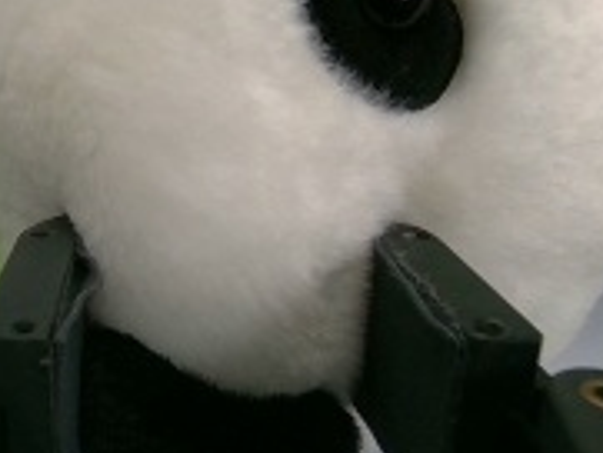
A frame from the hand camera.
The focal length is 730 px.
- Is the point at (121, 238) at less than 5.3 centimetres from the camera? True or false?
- False
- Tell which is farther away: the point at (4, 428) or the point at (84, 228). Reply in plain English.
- Comparing how far the point at (4, 428) and the point at (84, 228) are from the camera, the farther is the point at (84, 228).
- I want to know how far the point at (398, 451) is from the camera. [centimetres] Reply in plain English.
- The point at (398, 451) is at a depth of 8.9 centimetres.
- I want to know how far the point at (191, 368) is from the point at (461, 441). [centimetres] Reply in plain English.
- Taking depth into account, the point at (191, 368) and the point at (461, 441) are 3.3 centimetres apart.
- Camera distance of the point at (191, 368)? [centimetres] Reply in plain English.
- In this image, the depth of the point at (191, 368) is roughly 9.2 centimetres.
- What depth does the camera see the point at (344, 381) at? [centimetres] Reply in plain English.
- The distance from the camera to the point at (344, 381) is 9.9 centimetres.
